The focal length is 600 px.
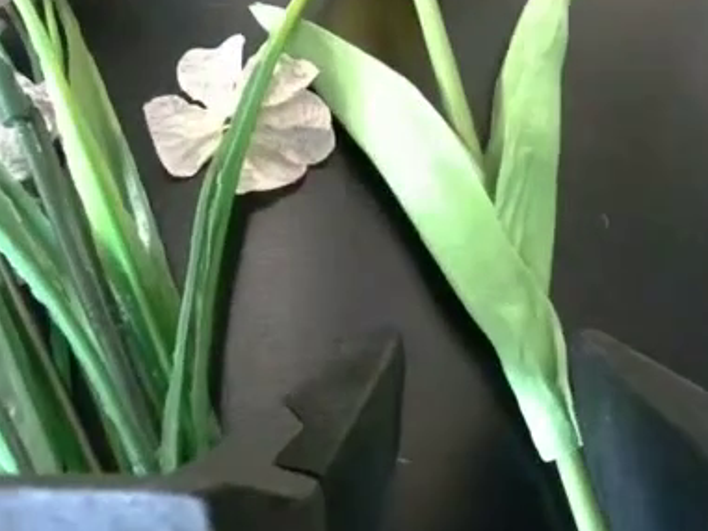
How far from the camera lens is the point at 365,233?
11.1 cm

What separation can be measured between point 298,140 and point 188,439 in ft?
0.176

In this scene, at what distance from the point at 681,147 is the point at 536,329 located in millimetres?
66

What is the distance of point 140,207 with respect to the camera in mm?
104

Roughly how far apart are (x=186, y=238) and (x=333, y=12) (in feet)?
0.188

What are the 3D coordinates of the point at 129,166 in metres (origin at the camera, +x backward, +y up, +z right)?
(-0.107, 0.017, -0.037)

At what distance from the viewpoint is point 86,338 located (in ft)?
0.319

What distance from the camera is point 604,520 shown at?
0.299ft

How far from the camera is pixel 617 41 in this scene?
13.5 centimetres

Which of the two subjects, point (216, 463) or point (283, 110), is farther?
point (283, 110)

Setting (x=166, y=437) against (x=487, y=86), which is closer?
(x=166, y=437)

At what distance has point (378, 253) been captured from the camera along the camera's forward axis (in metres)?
0.110

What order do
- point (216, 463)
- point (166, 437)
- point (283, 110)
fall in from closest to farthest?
point (216, 463) < point (166, 437) < point (283, 110)

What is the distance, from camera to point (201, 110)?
11.2cm

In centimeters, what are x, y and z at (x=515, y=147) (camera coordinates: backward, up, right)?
(-10.8, 2.2, 3.0)

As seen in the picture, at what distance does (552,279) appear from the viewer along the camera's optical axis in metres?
0.112

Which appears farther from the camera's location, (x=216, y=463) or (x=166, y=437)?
(x=166, y=437)

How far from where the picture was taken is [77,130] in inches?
4.23

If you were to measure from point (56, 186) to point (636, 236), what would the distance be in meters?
0.108

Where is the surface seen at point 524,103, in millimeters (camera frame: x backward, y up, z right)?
(-112, 31, 33)

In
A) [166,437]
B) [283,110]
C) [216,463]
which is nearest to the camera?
[216,463]

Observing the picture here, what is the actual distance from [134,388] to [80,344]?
0.036ft

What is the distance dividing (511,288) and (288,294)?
38mm
